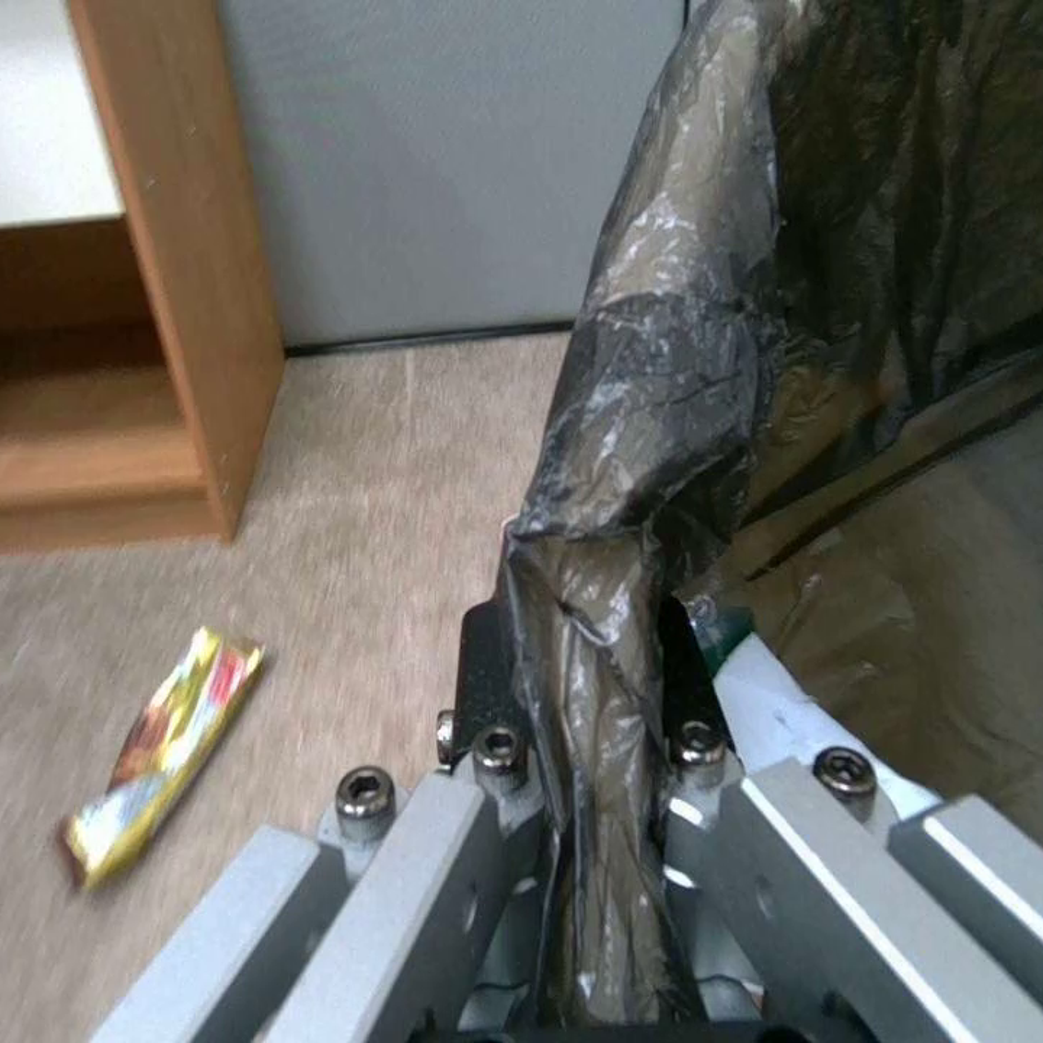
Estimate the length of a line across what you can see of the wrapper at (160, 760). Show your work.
Actual span ≈ 5.4 cm
Edges: (128, 737), (189, 780)
Apparent span = √((189 − 128)² + (780 − 737)²) = 75 px
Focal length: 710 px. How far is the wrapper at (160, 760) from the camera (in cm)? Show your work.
Distance = focal length × actual span / apparent span = 710 × 5.4 / 75 = 51.1 cm
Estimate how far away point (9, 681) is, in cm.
56.9
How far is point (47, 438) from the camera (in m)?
0.691
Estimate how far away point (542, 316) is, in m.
0.857
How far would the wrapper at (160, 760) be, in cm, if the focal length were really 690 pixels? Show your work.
Distance = focal length × actual span / apparent span = 690 × 5.4 / 75 = 49.7 cm
